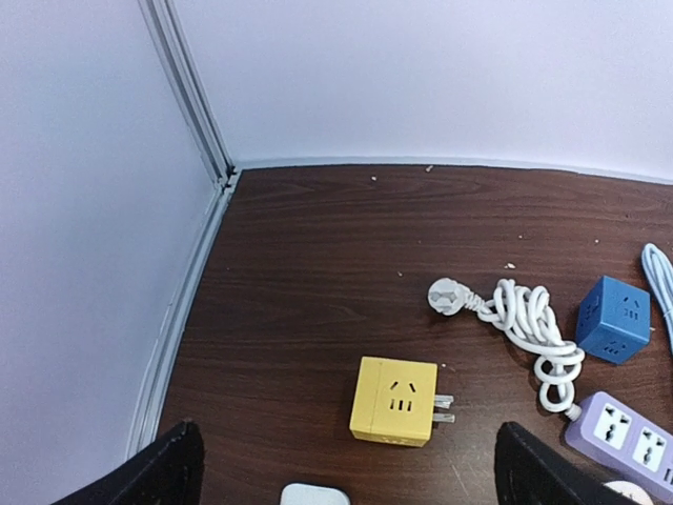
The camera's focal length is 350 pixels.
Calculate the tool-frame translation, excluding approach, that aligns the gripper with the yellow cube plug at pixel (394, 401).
right: 3.3 cm, then down: 10.5 cm
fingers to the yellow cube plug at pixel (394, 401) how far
around 16.1 cm
